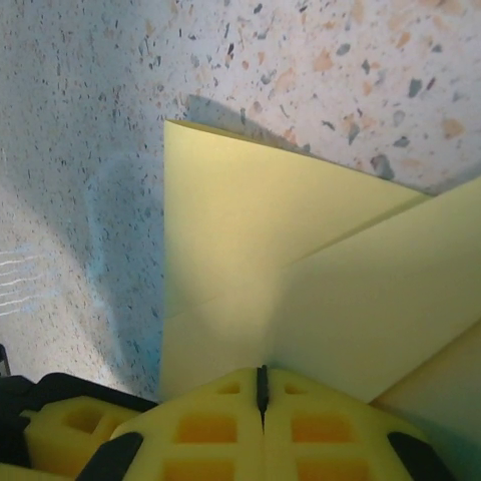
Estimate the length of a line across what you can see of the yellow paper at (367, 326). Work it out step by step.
Physical span ≈ 2.7 cm
Opposite edges: (331, 245), (392, 383)
Span in pixels = sqrt((392 - 331)^2 + (383 - 245)^2) = 151 px
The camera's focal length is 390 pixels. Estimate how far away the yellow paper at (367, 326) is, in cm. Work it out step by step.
Depth = focal length * physical span / span in pixels = 390 * 2.7 / 151 = 7.0 cm
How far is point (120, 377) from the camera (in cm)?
17.3
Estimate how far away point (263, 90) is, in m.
0.080
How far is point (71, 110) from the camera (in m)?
0.159
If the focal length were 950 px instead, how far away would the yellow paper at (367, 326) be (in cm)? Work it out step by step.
Depth = focal length * physical span / span in pixels = 950 * 2.7 / 151 = 17.0 cm
